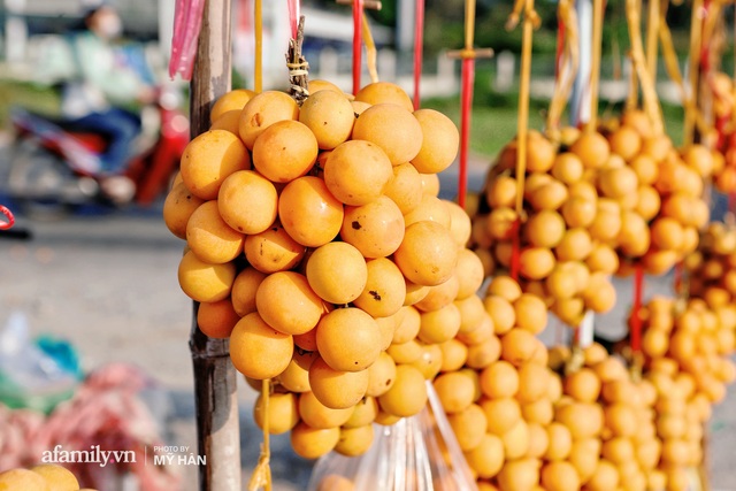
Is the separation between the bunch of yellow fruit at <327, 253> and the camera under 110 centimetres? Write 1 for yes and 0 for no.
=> 1
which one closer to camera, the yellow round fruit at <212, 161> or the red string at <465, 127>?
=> the yellow round fruit
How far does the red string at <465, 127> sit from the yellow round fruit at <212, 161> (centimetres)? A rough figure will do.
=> roughly 25 centimetres
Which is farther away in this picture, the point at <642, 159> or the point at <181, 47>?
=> the point at <642, 159>
